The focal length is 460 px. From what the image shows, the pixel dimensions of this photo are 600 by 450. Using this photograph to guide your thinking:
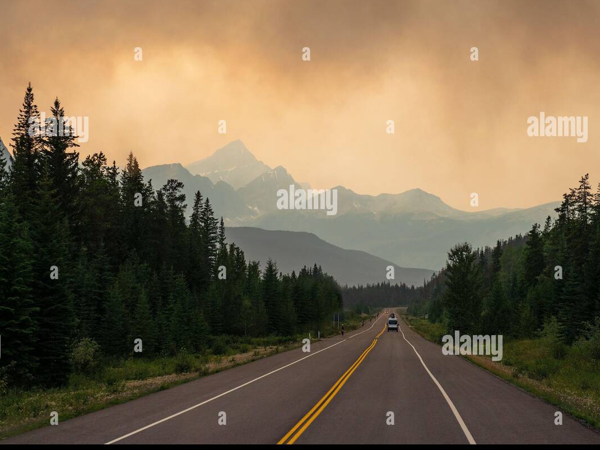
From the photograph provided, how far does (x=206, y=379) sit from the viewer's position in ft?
77.1

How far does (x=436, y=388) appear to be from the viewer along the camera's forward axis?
19622 mm

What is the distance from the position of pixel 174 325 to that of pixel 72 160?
74.0 ft

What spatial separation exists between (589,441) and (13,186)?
155 ft

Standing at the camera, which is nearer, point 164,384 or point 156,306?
point 164,384

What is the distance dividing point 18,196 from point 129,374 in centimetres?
2492

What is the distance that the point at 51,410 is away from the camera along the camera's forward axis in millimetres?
15284

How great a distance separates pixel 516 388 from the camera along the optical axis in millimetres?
19988

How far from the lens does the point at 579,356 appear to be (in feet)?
121

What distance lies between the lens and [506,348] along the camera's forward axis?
49120 mm

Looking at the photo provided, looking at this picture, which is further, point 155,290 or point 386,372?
point 155,290

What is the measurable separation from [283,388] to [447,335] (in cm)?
3592

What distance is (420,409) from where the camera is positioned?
48.2 feet

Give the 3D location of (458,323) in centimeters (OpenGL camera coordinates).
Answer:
(1681, -1039, -4877)

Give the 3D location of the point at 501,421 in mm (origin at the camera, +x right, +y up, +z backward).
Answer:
(5637, -5496, -12832)

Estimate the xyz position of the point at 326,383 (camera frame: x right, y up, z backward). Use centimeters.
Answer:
(122, -716, -2086)

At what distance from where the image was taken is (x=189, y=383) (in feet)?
72.5

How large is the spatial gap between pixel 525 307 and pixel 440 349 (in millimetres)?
21971

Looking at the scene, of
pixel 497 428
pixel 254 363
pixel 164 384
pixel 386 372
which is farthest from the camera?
pixel 254 363

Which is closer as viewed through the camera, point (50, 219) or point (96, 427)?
point (96, 427)

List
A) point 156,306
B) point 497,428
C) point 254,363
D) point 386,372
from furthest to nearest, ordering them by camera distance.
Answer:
1. point 156,306
2. point 254,363
3. point 386,372
4. point 497,428

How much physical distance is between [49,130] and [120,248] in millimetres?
17375

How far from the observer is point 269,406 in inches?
598
